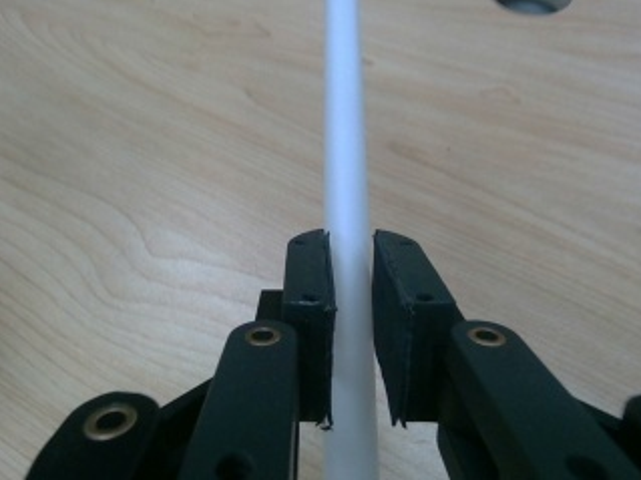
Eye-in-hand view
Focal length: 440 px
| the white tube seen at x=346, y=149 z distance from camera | 101 millimetres |
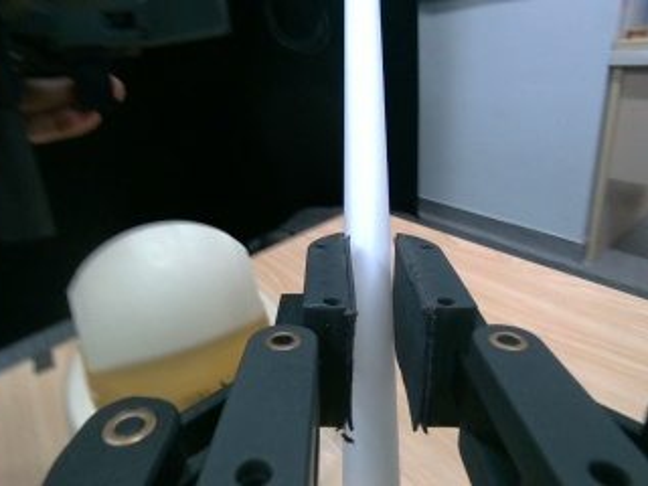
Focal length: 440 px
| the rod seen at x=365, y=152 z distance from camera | 100 millimetres |
